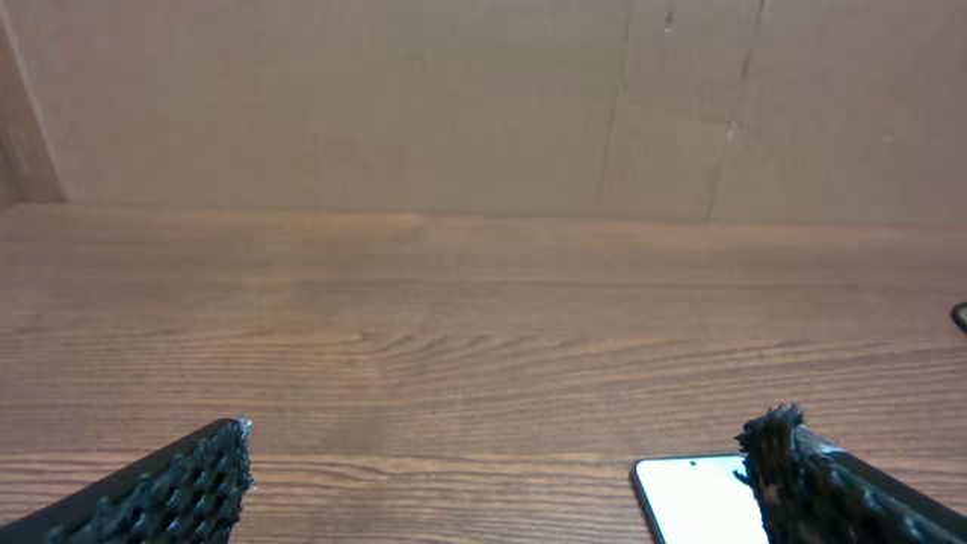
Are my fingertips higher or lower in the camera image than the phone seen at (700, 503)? The fingertips are higher in the camera image.
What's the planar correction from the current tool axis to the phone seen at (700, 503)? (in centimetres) The gripper should go 12.1 centimetres right and 16.4 centimetres down.
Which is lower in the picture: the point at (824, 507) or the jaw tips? The point at (824, 507) is lower in the picture.
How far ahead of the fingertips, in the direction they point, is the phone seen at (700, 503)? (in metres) 0.118 metres more.
